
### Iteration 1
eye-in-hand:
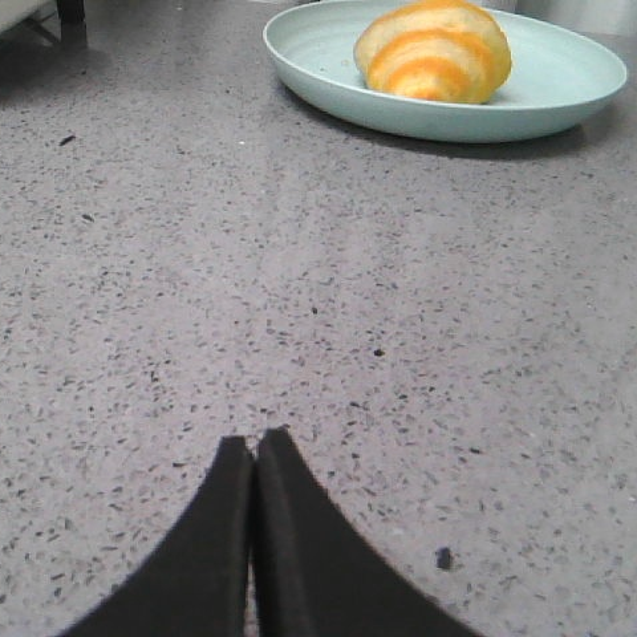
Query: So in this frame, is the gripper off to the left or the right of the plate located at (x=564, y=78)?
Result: Left
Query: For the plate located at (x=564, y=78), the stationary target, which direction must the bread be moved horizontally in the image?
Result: Right
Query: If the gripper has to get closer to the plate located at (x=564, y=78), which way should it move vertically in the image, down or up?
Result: Up

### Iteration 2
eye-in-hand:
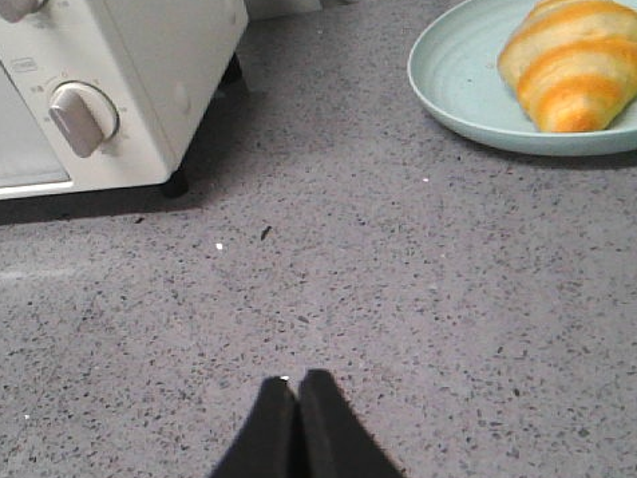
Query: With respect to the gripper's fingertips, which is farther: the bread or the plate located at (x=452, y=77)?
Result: The plate
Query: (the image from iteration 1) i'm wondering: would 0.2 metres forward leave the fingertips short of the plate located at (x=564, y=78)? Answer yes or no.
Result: Yes
